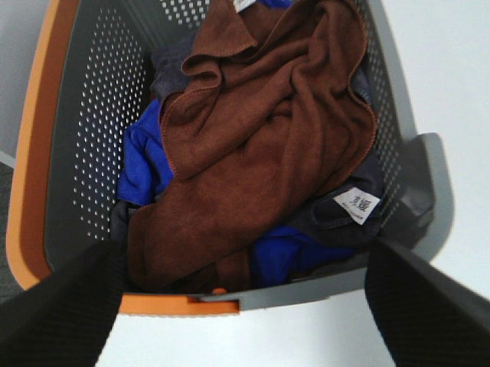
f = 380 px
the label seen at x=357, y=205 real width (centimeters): 2.8
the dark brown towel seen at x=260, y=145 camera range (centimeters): 32.1
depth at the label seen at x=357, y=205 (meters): 0.321
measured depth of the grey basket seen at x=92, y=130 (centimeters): 33.7
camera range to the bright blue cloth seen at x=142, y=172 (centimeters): 36.9
